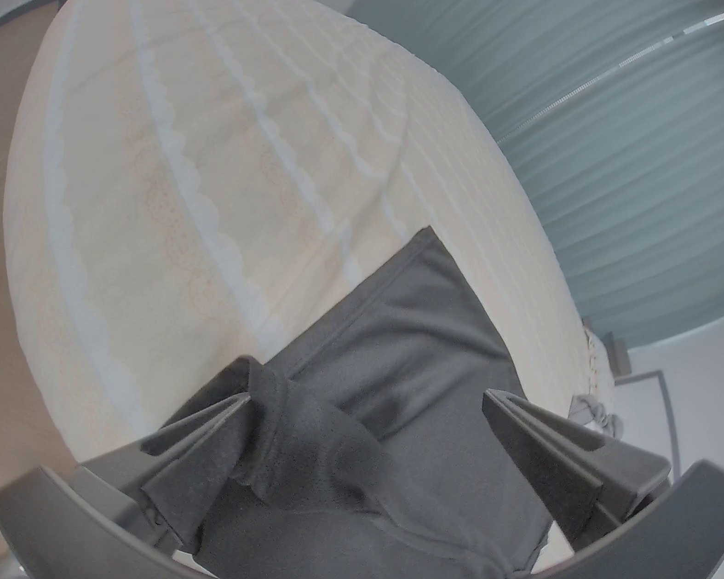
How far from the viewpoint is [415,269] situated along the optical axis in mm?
206

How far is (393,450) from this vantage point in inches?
5.48

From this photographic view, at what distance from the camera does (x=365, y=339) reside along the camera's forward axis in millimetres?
153

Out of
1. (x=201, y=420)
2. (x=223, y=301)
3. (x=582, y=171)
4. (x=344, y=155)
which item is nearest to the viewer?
(x=201, y=420)

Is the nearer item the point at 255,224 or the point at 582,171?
the point at 255,224

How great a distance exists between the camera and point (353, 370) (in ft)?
0.463

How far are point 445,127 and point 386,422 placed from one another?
56.9cm

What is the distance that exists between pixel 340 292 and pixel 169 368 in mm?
107

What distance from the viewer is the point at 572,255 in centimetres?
121.3

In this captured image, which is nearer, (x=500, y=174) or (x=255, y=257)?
(x=255, y=257)

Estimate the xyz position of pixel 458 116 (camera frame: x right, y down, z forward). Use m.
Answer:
(0.305, -0.549, 0.616)

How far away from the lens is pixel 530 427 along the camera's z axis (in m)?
0.063

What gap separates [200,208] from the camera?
0.118 m

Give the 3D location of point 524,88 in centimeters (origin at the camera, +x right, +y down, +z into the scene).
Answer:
(94.4, -117.8, 93.9)

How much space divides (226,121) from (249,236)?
0.098 m

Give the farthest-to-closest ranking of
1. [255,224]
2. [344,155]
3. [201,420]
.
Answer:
[344,155], [255,224], [201,420]

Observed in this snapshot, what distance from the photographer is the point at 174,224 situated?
0.107 metres

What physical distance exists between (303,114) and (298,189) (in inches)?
3.73

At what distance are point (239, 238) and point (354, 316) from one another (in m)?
0.085

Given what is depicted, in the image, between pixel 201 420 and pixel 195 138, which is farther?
pixel 195 138

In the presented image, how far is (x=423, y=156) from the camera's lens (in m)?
0.312

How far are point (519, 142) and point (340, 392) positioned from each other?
1684 millimetres

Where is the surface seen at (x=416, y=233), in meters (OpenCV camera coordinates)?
(0.054, -0.056, 0.233)
